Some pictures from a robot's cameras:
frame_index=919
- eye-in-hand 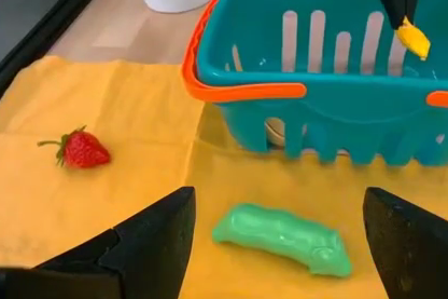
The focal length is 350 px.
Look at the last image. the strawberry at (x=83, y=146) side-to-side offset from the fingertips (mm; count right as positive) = -142
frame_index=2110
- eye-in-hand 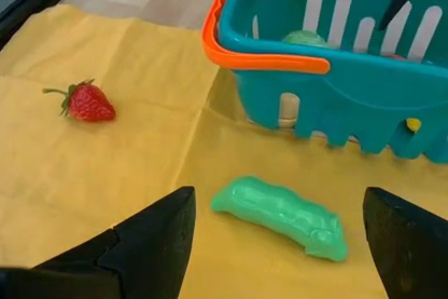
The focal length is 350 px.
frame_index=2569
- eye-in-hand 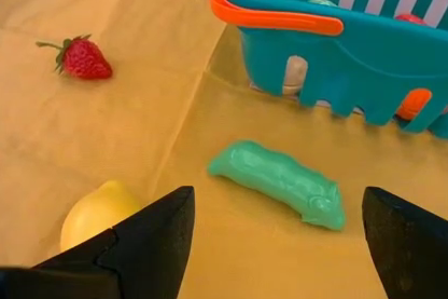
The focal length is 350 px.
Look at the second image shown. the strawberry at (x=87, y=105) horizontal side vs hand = left
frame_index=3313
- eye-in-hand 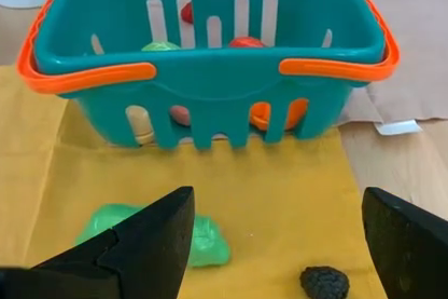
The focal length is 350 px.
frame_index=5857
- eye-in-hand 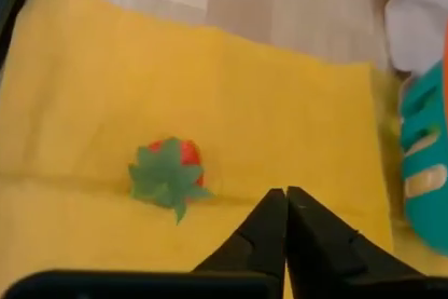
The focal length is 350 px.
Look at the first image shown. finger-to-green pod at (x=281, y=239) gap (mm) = 114
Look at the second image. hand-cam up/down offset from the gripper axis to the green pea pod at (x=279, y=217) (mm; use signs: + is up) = -61
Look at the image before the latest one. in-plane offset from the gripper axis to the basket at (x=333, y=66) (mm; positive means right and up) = (35, 29)
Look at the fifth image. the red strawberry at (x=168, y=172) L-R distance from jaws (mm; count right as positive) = -50
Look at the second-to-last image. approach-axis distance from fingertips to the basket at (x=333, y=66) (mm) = 96
